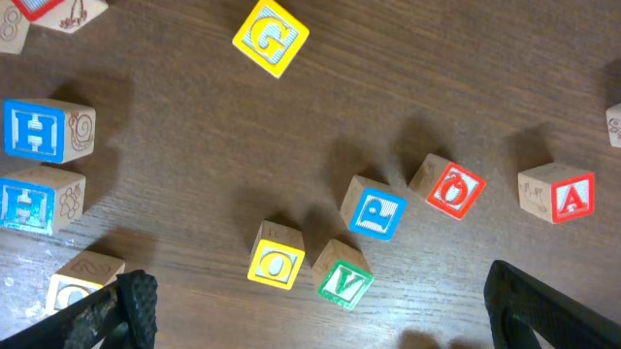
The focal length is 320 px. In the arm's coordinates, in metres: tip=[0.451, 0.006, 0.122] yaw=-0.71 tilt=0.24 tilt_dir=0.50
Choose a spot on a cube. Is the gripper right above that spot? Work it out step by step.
Cube: at (270, 38)
Where the gripper would land: (293, 181)
Gap right in the image ≈ -0.013 m
Gap up in the image ≈ 0.088 m
Image right, in the arm's axes = (cos(yaw), sin(yaw)) = (cos(-0.71), sin(-0.71)) = (0.758, -0.652)
Image up, in the arm's axes = (-sin(yaw), cos(yaw)) = (0.652, 0.758)
Move = gap right × image right + gap up × image up = -0.013 × (0.758, -0.652) + 0.088 × (0.652, 0.758) = (0.048, 0.075) m
New position = tip + move = (0.451, 0.006) + (0.048, 0.075) = (0.499, 0.081) m
Distance to move = √(0.048² + 0.075²) = 0.089 m
Lined up (within 0.02 m)? 0.089 ≥ 0.02, so no
